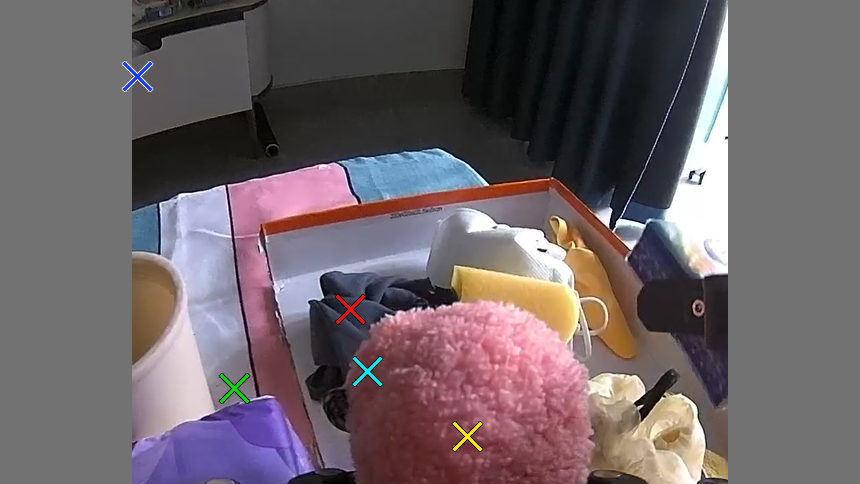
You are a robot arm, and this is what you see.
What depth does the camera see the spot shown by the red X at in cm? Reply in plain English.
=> 26.2cm from the camera.
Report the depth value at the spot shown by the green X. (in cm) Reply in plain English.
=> 26.3cm.
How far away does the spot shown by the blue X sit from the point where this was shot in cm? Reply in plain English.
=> Maybe 94.1cm.
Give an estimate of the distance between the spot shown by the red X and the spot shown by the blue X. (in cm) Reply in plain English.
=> Somewhere around 101.5cm.
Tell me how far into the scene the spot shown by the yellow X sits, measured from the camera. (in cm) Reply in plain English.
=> It's about 8.6cm away.
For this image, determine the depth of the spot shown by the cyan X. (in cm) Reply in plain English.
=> About 10.3cm from the camera.
